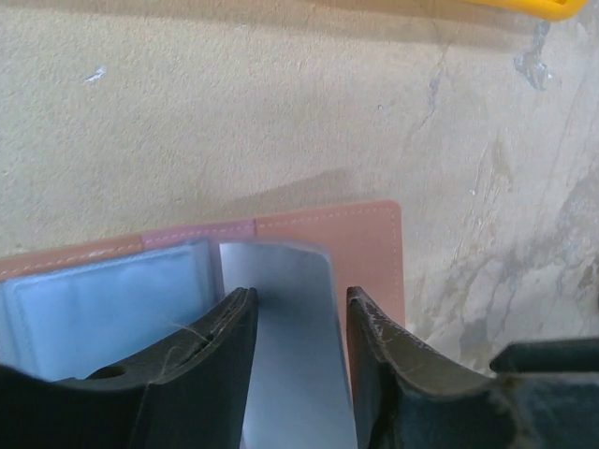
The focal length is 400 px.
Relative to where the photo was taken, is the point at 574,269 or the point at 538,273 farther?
the point at 574,269

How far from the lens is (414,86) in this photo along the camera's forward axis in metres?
0.195

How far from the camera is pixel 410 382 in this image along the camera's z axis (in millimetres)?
63

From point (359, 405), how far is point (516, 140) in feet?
0.671

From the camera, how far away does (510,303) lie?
0.835 ft

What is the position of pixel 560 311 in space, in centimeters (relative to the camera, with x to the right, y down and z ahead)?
(19.3, 6.5, 28.4)

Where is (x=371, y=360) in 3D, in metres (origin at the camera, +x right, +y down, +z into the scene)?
(0.015, 0.028, 0.080)

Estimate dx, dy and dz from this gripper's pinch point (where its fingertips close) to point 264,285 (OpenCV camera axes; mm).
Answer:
(-13, -5, -6)

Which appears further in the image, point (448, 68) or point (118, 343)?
point (448, 68)

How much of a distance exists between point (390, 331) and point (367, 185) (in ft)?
0.346

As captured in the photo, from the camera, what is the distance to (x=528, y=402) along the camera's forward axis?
0.030 metres

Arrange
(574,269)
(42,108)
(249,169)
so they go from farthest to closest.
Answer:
(574,269) > (249,169) > (42,108)

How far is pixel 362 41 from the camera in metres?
0.179

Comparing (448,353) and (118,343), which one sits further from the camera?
(448,353)

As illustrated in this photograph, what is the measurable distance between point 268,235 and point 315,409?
70 millimetres

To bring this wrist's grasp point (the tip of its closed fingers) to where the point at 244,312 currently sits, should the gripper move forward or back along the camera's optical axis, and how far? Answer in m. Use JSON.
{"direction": "back", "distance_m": 0.030}

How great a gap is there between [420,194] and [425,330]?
0.077 meters

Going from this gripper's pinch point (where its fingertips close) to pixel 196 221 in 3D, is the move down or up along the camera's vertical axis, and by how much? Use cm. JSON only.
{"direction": "up", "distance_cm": 2.8}

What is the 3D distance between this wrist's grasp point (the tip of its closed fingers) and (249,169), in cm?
5.5

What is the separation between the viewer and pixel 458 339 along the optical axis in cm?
23.6

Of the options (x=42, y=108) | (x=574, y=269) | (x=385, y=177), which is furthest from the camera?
(x=574, y=269)

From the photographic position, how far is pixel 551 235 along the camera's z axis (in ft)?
0.871

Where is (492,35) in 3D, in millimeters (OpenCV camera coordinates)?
(106, -104, 215)

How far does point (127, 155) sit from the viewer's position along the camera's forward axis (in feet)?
0.469

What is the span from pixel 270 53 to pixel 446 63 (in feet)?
0.321

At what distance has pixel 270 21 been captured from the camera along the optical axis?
15.9 centimetres

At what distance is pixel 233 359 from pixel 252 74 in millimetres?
109
